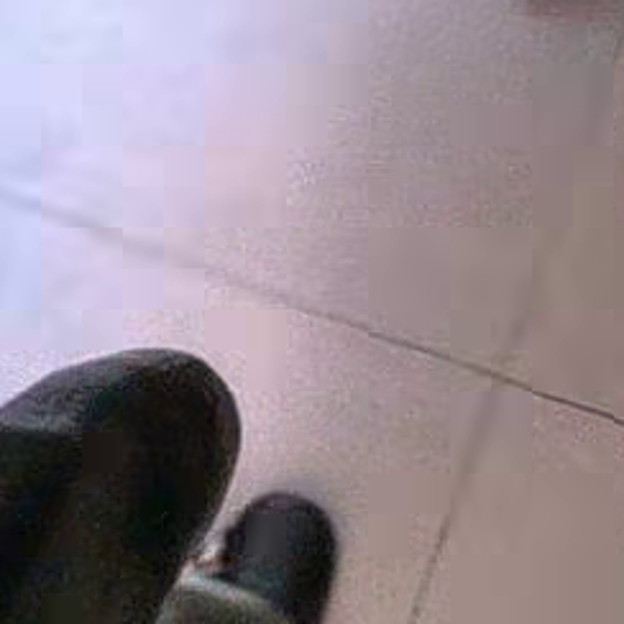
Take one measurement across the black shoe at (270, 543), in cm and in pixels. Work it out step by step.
True size ~ 6.8 cm
Endpoints: (237, 521), (331, 583)
Size in the image = sqrt((331 - 237)**2 + (583 - 521)**2) = 113 px
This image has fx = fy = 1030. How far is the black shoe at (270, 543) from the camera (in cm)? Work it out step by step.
Distance = focal length * true size / size in the image = 1030 * 6.8 / 113 = 62.0 cm
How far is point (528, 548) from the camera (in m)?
0.635
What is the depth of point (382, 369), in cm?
63.9
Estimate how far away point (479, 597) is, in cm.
63.4
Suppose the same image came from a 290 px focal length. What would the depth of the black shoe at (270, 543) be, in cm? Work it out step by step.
Distance = focal length * true size / size in the image = 290 * 6.8 / 113 = 17.5 cm
